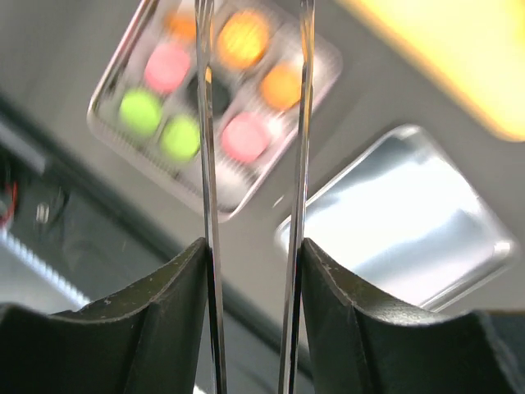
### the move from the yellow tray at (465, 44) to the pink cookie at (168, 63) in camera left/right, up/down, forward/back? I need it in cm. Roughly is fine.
29 left, 1 down, 2 forward

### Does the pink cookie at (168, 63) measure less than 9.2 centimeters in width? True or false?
True.

